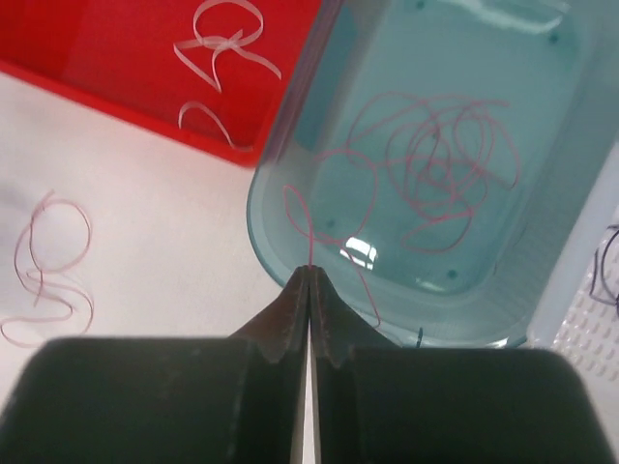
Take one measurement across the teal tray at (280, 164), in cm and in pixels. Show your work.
Real size ≈ 25.3 cm
Edge pixels: (255, 173), (599, 173)
Size in the image = 599 − 255 = 344 px
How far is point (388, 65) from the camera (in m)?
0.384
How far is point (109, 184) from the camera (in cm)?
45.4
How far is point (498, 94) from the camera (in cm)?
35.9
